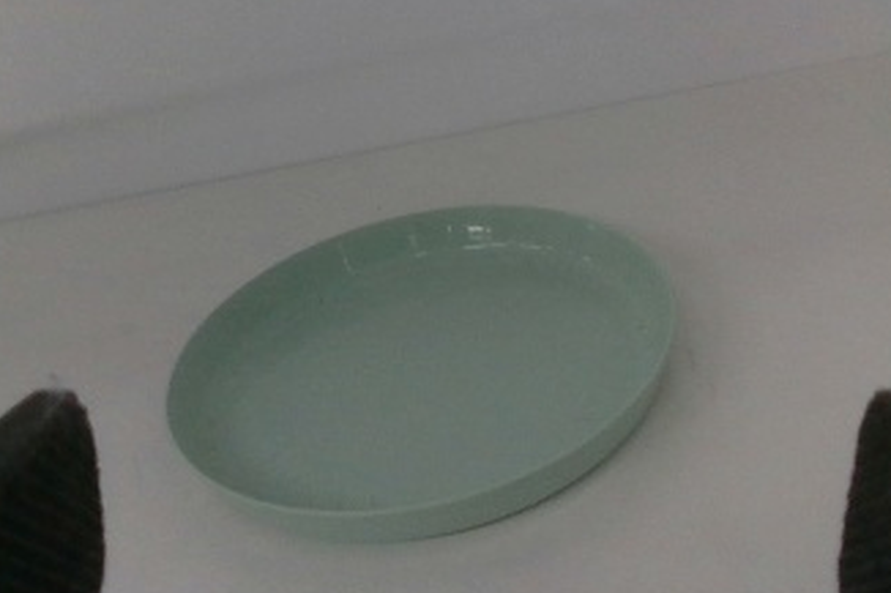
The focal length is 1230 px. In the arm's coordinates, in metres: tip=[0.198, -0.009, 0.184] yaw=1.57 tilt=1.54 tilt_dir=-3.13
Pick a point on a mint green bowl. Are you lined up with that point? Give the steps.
Mint green bowl: pixel (422, 367)
Where the gripper would land if lowered straight down: below the picture
Gap right in the picture ≈ -0.037 m
Gap up in the picture ≈ 0.296 m
Picture right, in the arm's axes = (cos(yaw), sin(yaw)) = (cos(1.57), sin(1.57)) = (0.001, 1.000)
Picture up, in the arm's axes = (-sin(yaw), cos(yaw)) = (-1.000, 0.001)
Move = gap right × picture right + gap up × picture up = -0.037 × (0.001, 1.000) + 0.296 × (-1.000, 0.001) = (-0.296, -0.037) m
Goal = tip + move = (0.198, -0.009) + (-0.296, -0.037) = (-0.098, -0.046) m
Length of the move = √((-0.296)² + (-0.037)²) = 0.298 m
Lined up (within 0.02 m)? 0.298 ≥ 0.02, so no
